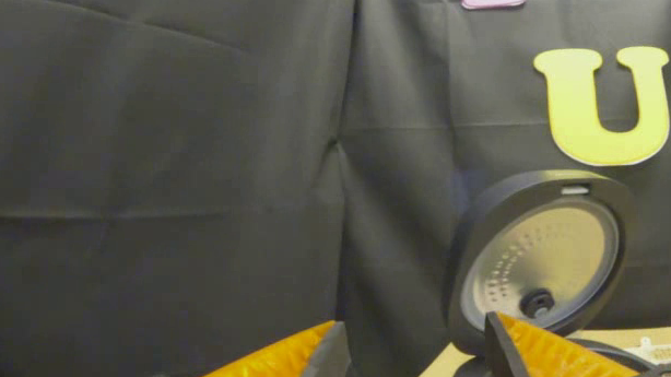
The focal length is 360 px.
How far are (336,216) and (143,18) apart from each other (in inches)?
31.09

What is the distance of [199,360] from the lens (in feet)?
2.272

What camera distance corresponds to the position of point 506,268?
1.205 feet

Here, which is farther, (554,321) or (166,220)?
(166,220)

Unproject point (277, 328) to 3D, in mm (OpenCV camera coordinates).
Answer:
(-173, 423, 863)

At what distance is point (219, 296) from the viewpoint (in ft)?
2.489

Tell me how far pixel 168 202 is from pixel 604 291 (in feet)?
2.617

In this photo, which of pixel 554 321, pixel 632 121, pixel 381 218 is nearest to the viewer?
pixel 554 321

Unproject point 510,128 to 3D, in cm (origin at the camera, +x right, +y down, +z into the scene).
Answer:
(45.2, -17.3, 80.8)

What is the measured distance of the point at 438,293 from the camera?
935 mm

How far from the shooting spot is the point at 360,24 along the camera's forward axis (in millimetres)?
1066

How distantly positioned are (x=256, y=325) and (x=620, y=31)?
4.344 ft

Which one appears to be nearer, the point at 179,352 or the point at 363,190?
the point at 179,352

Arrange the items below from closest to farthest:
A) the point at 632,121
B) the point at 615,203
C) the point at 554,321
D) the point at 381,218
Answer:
the point at 615,203, the point at 554,321, the point at 632,121, the point at 381,218

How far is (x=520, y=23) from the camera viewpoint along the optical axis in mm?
792

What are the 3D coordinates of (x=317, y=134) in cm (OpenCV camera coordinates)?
(-5.4, -17.1, 98.9)

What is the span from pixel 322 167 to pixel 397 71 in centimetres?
39.9

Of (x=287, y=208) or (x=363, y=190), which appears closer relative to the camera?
(x=287, y=208)

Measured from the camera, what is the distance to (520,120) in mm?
792

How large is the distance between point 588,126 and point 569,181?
22.10 inches

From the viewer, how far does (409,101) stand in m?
0.965

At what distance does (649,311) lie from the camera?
0.601 m

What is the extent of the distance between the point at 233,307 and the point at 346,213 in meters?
0.467
